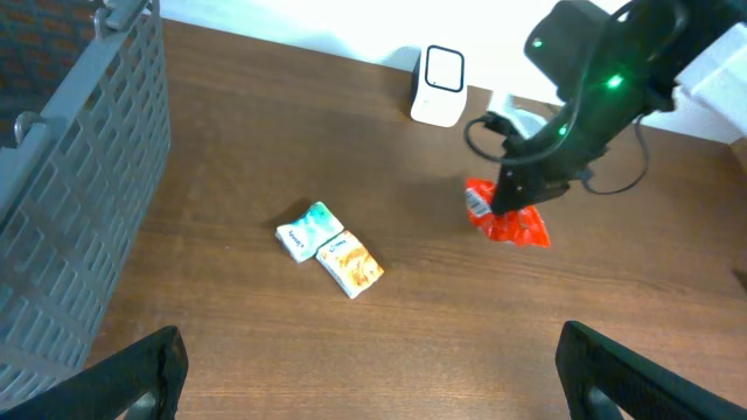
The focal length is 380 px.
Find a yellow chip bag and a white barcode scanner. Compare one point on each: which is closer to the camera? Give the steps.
Yellow chip bag: at (343, 256), depth: about 48.4 cm
White barcode scanner: at (439, 88), depth: about 64.8 cm
Compare the depths: 48.4 < 64.8
Closer: yellow chip bag
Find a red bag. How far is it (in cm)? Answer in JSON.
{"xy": [517, 228], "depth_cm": 48.7}
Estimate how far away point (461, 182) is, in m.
0.642
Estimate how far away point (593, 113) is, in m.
0.339
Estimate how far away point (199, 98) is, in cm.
59.0
